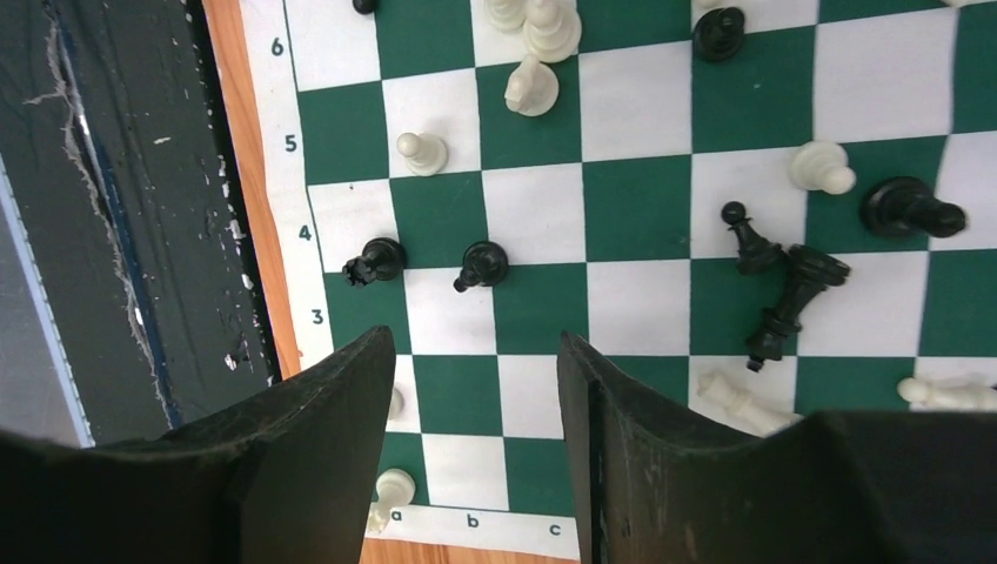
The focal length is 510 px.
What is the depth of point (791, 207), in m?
0.169
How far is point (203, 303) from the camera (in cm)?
23.5
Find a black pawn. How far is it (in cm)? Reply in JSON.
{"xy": [904, 212], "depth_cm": 15.6}
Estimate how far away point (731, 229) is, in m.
0.171
